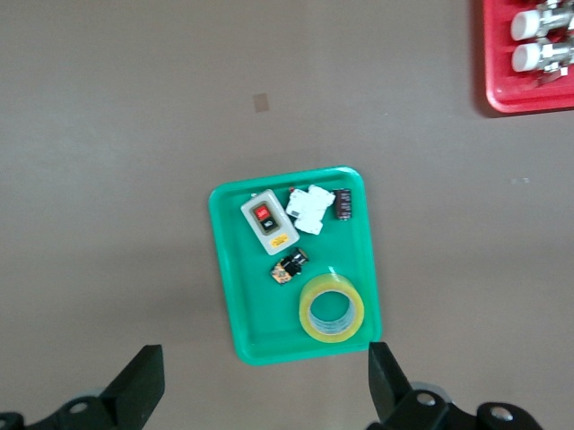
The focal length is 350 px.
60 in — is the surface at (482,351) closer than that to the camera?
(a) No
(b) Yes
(b)
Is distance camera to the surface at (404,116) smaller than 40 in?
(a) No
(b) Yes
(b)
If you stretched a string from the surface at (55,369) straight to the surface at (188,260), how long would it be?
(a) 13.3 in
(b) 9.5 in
(a)
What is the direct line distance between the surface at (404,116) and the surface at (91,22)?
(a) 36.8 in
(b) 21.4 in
(b)
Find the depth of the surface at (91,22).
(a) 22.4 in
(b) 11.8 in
(a)
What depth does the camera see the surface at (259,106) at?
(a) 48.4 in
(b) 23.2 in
(b)
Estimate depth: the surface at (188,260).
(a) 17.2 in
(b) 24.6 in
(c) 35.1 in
(b)
